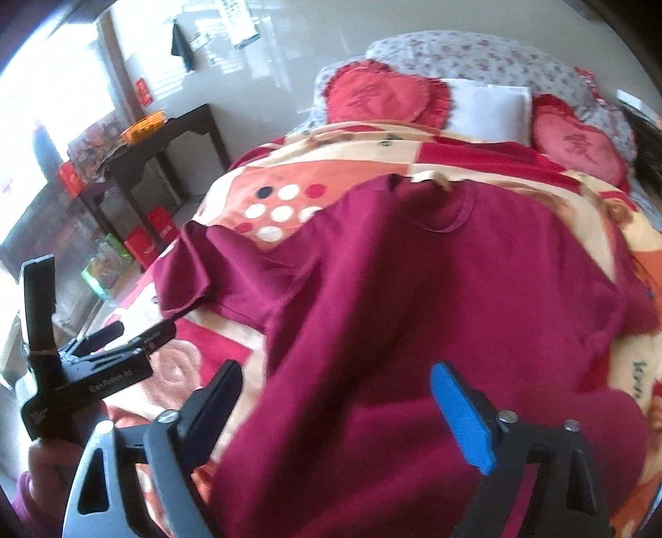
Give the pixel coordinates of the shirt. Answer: x=414, y=311
